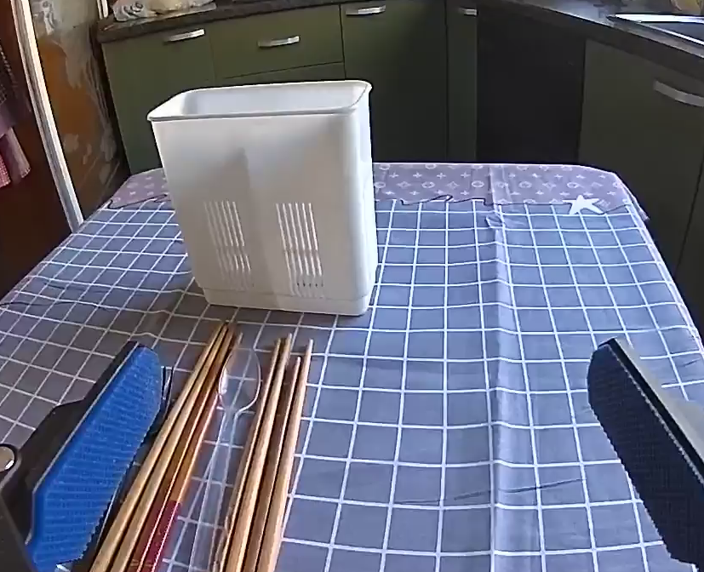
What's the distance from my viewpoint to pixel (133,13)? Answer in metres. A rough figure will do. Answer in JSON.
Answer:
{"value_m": 1.67}
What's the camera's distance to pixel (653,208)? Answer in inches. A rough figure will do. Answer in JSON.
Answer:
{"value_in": 36}
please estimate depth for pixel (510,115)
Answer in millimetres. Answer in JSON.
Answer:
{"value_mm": 1460}
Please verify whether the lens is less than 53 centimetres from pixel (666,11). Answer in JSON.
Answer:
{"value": false}
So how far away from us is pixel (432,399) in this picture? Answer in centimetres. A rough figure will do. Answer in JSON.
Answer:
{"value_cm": 31}
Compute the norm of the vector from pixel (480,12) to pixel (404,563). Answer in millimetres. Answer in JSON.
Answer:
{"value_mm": 1600}
